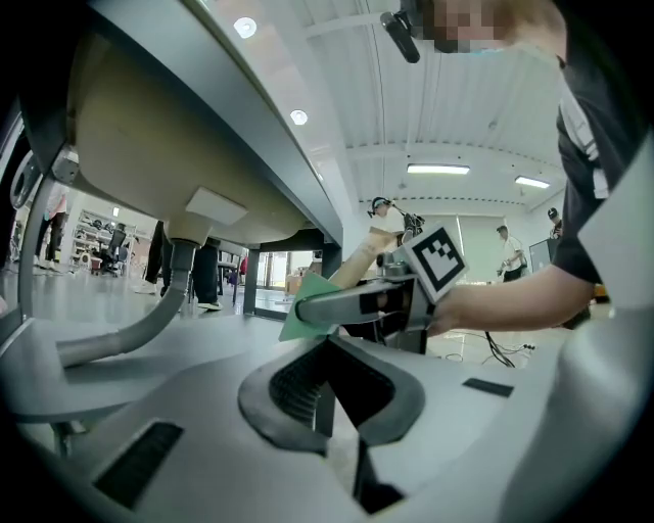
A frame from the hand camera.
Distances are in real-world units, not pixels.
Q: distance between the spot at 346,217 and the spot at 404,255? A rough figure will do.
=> 421 centimetres
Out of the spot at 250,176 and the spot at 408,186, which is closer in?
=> The spot at 250,176 is nearer the lens.
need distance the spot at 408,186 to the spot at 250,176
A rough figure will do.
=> That's roughly 394 centimetres.
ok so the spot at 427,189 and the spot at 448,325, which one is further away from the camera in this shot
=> The spot at 427,189, it's more distant.
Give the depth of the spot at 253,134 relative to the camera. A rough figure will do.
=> Its depth is about 12 centimetres.
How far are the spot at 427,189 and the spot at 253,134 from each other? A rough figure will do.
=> ~434 centimetres
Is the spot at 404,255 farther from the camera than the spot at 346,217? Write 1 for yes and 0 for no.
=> 0
